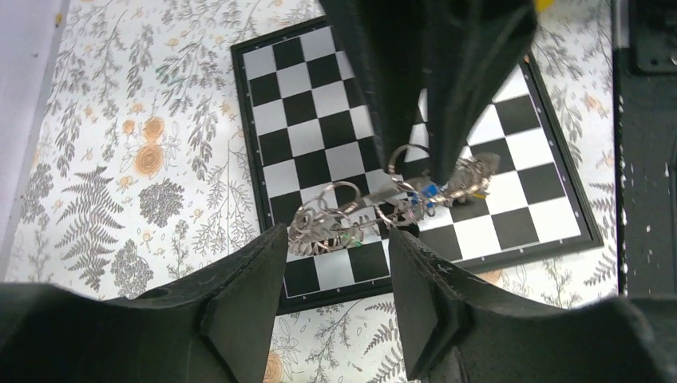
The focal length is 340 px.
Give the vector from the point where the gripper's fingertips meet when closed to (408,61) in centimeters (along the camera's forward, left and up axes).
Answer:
(0.5, -3.3, 7.9)

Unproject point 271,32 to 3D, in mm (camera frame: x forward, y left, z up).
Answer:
(406, 81, 194)

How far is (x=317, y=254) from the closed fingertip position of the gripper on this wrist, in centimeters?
20.0

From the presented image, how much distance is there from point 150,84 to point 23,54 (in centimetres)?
20.0

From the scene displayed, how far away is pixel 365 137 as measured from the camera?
36.2 centimetres

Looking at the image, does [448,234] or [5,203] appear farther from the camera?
[5,203]

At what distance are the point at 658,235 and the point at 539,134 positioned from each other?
142 mm

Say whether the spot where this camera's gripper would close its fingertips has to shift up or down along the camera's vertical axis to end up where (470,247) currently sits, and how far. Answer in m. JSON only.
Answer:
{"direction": "down", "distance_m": 0.031}

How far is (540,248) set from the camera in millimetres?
315

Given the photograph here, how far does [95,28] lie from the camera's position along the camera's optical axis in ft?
1.583

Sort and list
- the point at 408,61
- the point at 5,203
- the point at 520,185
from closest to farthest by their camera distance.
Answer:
the point at 408,61
the point at 520,185
the point at 5,203

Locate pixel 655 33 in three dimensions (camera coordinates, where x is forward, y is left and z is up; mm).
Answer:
(339, -314, 161)

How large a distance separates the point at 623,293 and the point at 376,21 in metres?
0.347

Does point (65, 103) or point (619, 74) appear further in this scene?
point (65, 103)

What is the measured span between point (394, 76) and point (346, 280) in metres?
0.237

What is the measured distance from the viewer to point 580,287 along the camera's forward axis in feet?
1.054

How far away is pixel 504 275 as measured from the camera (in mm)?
335

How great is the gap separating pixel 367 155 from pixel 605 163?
0.235 meters

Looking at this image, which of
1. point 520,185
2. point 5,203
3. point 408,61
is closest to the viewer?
point 408,61

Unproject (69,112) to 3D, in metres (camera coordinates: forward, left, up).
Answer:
(0.466, 0.373, 0.113)

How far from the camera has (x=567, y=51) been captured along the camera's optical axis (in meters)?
0.360

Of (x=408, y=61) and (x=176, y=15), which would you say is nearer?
(x=408, y=61)

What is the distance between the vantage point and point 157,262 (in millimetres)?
405

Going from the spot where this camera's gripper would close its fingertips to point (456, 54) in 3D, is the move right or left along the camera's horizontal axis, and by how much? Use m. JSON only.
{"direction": "right", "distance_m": 0.041}

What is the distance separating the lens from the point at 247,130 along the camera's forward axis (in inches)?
15.24

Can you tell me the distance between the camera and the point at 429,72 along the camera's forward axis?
0.409 feet

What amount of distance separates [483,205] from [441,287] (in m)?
0.272
